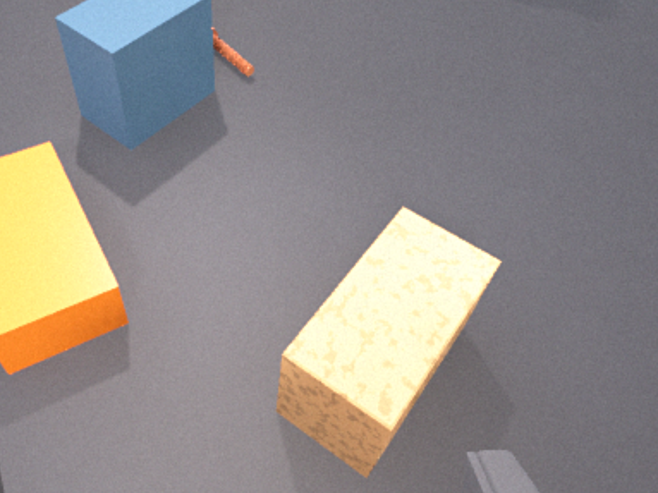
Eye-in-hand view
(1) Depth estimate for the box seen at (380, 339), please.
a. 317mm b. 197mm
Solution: b.
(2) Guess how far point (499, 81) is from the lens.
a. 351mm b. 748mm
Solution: a.
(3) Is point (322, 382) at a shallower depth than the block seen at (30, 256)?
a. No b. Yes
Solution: b.
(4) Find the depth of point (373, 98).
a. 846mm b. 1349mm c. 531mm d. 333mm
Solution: d.
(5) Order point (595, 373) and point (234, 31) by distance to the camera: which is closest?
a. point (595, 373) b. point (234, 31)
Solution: a.
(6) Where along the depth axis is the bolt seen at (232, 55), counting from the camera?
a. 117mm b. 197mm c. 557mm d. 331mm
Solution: d.
